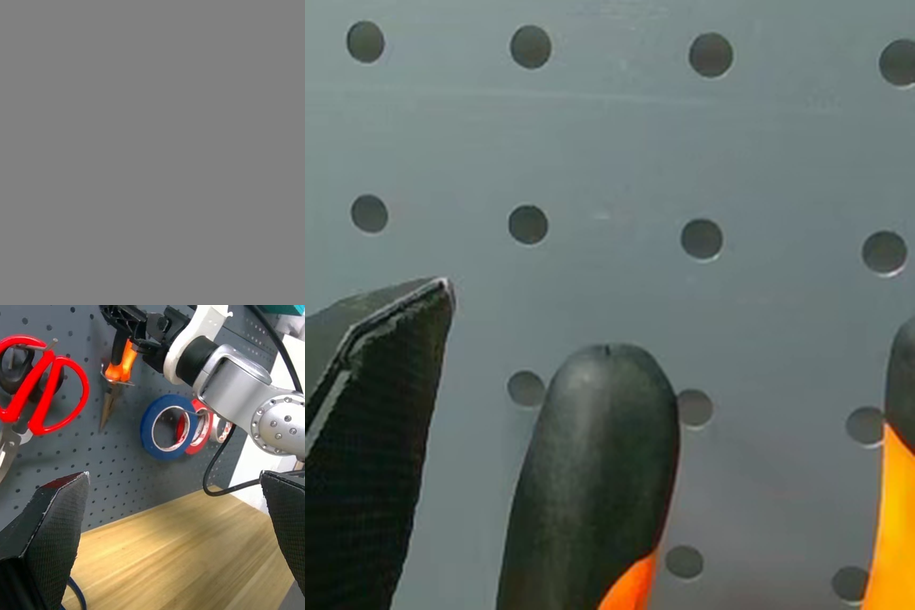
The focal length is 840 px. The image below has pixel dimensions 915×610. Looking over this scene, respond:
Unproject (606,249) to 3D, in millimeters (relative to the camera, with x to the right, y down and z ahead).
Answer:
(0, -8, 126)

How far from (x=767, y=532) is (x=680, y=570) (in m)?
0.015

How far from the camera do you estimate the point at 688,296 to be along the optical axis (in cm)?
12.5

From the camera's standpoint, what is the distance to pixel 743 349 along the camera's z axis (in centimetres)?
12.4

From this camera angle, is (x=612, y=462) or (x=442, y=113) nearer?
(x=612, y=462)

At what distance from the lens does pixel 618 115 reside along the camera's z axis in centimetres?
12.2

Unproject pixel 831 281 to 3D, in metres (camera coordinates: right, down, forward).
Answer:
(0.032, -0.003, 0.120)

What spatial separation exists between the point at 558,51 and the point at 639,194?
24 mm

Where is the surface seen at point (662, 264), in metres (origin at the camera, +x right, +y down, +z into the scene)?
(0.008, -0.006, 0.125)

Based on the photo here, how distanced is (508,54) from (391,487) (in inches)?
2.74

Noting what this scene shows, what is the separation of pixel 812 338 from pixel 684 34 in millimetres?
48

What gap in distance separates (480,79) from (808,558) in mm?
88

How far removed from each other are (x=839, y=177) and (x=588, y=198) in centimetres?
3.7

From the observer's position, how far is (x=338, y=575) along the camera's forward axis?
70 mm

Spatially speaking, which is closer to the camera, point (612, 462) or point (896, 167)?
point (612, 462)

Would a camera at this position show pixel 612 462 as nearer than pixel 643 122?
Yes

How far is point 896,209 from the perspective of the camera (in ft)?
0.379

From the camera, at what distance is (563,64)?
122 mm

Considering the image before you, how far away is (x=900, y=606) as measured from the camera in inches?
4.01

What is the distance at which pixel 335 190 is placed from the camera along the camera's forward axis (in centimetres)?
13.5

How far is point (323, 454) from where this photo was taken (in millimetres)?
69
